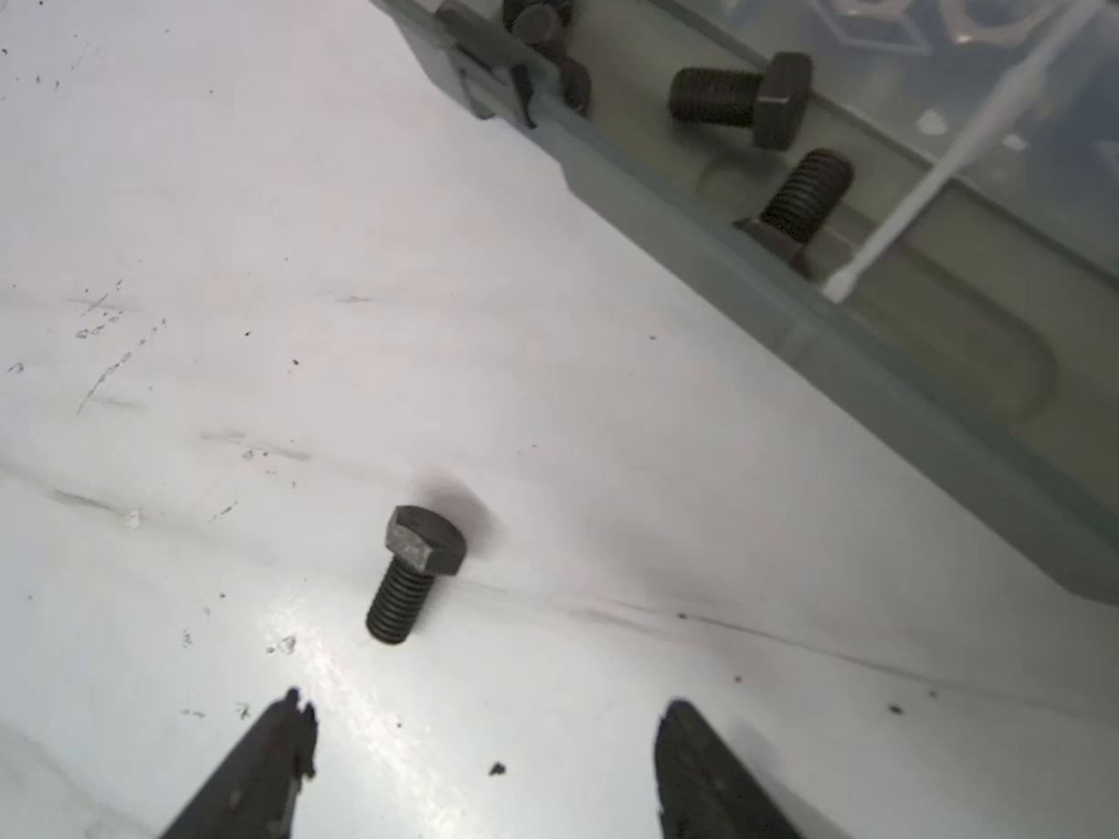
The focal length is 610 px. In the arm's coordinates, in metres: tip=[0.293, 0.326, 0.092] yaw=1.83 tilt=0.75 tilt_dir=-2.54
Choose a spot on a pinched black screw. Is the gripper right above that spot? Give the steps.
Pinched black screw: pixel (719, 97)
Spot straight below the gripper: (554, 646)
Offset right in the picture ≈ 0.053 m
Offset up in the picture ≈ 0.136 m
Picture right, in the arm's axes = (cos(yaw), sin(yaw)) = (cos(1.83), sin(1.83)) = (-0.256, 0.967)
Picture up, in the arm's axes = (-sin(yaw), cos(yaw)) = (-0.967, -0.256)
Move = offset right * picture right + offset up * picture up = 0.053 * (-0.256, 0.967) + 0.136 * (-0.967, -0.256) = (-0.145, 0.016) m
Goal = tip + move = (0.293, 0.326) + (-0.145, 0.016) = (0.148, 0.342) m
Distance to move = sqrt((-0.145)^2 + 0.016^2) = 0.146 m
Lined up (within 0.02 m)? 0.146 >= 0.02, so no
